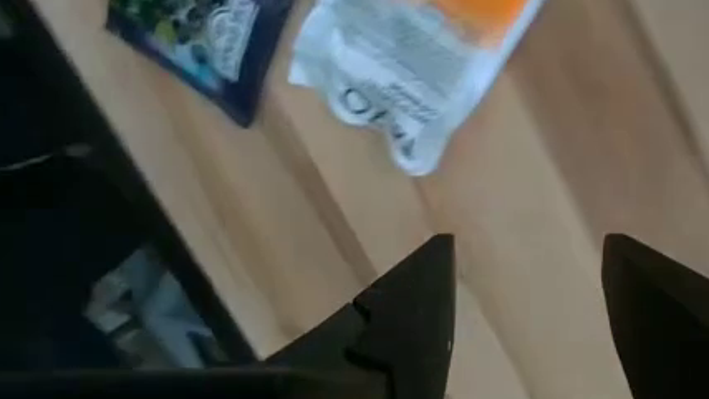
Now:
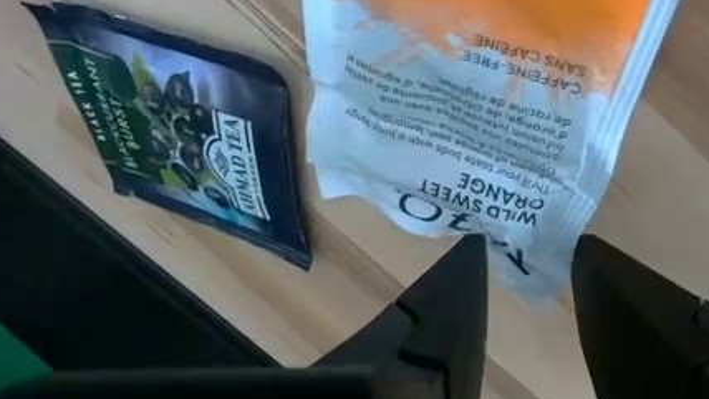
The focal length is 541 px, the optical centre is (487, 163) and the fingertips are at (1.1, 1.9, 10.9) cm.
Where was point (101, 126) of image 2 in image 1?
out of view
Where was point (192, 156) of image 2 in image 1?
[198, 17]
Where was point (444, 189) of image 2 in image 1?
[378, 90]
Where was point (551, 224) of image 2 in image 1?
[437, 127]
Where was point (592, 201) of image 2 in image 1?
[463, 116]
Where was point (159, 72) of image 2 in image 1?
out of view
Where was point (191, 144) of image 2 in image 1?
[201, 8]
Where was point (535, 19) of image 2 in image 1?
[464, 0]
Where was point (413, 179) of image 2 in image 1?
[360, 79]
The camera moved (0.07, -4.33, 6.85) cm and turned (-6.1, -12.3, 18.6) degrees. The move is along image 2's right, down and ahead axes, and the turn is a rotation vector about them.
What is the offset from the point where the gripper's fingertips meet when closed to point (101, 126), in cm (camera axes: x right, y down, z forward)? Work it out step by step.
Same point in image 1: out of view, so can't triangulate
Estimated depth ≈ 15.3 cm
Right of the camera ≈ -11.1 cm
Down from the camera ≈ -1.1 cm
Offset = (right, down, depth) - fingertips = (-11.1, -1.1, 15.3) - (1.1, 1.9, 10.9) = (-12.2, -3.0, 4.4) cm
Between the fingers? no
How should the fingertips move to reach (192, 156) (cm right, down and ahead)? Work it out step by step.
Same point in image 1: (198, 17)
Lens distortion: small
With the camera's turn undone = (198, 17) rotated by (6.1, 12.3, -18.6) degrees = (290, 47)
Disparity in y = 47 - 156 = -109 px
Pixels from centre = 47 - 163 = -116 px
Depth = (focal length * move down - pixels from centre * move ahead) / disparity = (541 * (-4.33) - (-116) * 6.85) / (-109) = (-2342.53 - (-794.6)) / (-109) = -1547.93 / (-109) = 14.2 cm
Right of the camera = (x - centre x) * depth / focal length = (192 - 487) * 14.2 / 541 = -7.7 cm
Down from the camera = (y - centre y) * depth / focal length = (156 - 163) * 14.2 / 541 = -0.2 cm
Offset = (right, down, depth) - fingertips = (-7.7, -0.2, 14.2) - (1.1, 1.9, 10.9) = (-8.8, -2.1, 3.3) cm
Between the fingers? no
